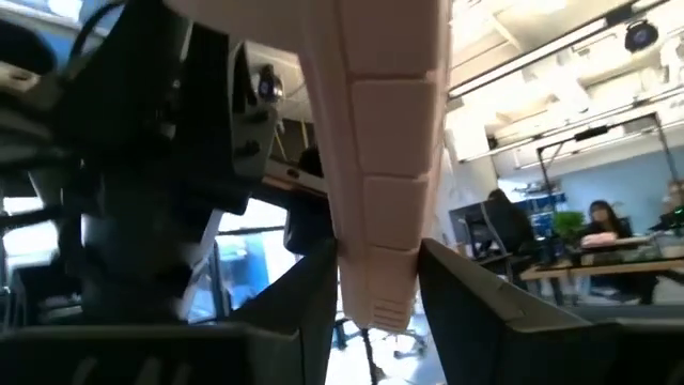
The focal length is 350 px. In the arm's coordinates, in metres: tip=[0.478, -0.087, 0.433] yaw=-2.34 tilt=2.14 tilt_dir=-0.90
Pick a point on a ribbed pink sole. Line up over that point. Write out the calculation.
Ribbed pink sole: at (379, 160)
Spot straight below the gripper: (384, 261)
Gap right in the picture ≈ 0.000 m
Gap up in the picture ≈ -0.030 m (measured parallel to the ground, though from here the point appears above the landing spot)
Picture right, in the arm's axes = (cos(yaw), sin(yaw)) = (cos(-2.34), sin(-2.34)) = (-0.696, -0.718)
Picture up, in the arm's axes = (-sin(yaw), cos(yaw)) = (0.718, -0.696)
Move = gap right × picture right + gap up × picture up = 0.000 × (-0.696, -0.718) + (-0.030) × (0.718, -0.696) = (-0.022, 0.021) m
Target = tip + move = (0.478, -0.087) + (-0.022, 0.021) = (0.456, -0.066) m
Distance to move = √((-0.022)² + 0.021²) = 0.030 m
Lined up before moving (within 0.02 m)? 0.030 ≥ 0.02, so no
